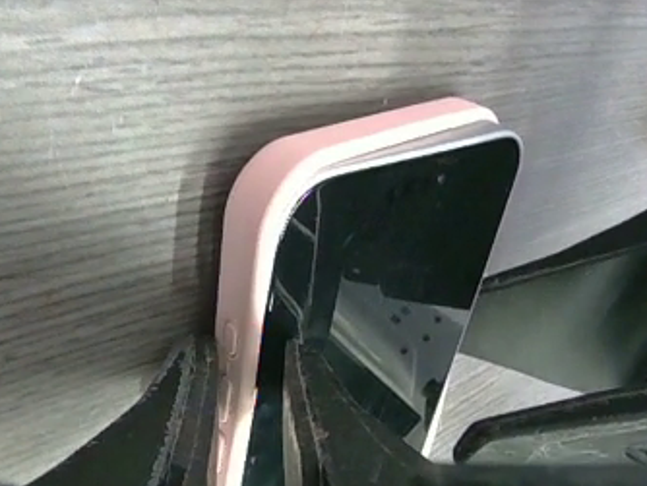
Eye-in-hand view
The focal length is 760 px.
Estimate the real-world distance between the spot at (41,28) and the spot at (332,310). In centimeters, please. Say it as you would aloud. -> eight centimetres
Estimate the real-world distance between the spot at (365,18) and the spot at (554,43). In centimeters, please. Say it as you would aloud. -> nine centimetres
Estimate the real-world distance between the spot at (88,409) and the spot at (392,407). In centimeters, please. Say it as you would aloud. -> nine centimetres
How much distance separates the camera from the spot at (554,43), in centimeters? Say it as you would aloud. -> twenty-one centimetres
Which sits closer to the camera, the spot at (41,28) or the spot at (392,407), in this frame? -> the spot at (41,28)
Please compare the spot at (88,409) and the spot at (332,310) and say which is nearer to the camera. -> the spot at (88,409)
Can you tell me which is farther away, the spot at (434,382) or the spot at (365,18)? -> the spot at (434,382)
